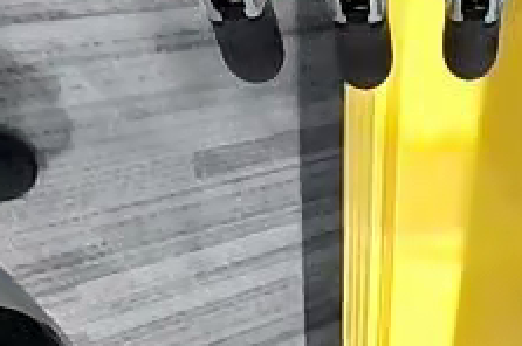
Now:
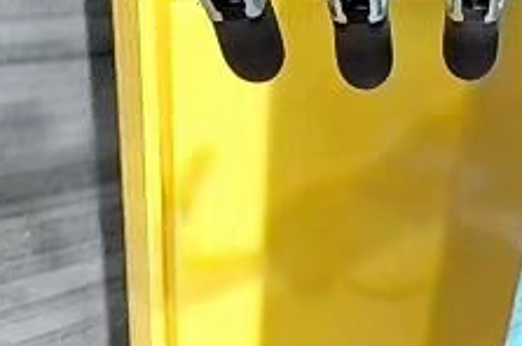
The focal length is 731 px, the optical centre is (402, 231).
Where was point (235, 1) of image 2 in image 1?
on the gripper
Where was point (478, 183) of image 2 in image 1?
out of view
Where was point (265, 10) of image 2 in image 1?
on the gripper
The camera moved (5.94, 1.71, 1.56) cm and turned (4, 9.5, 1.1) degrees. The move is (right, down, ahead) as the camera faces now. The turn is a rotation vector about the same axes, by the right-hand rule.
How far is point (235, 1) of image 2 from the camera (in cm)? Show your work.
In image 1: it moves with the camera, so can't triangulate
Depth by eye ≈ 15.4 cm
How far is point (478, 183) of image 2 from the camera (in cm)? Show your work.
In image 1: out of view, so can't triangulate
Depth by eye ≈ 69.3 cm
